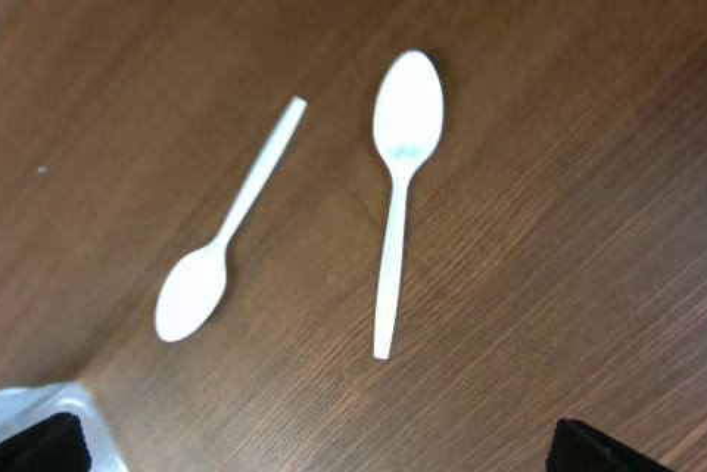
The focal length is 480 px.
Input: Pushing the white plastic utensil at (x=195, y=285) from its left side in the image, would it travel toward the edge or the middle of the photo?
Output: the middle
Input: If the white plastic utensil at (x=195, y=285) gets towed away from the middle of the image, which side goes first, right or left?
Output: left
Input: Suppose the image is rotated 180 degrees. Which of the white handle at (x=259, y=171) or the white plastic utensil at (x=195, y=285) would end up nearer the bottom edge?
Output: the white handle
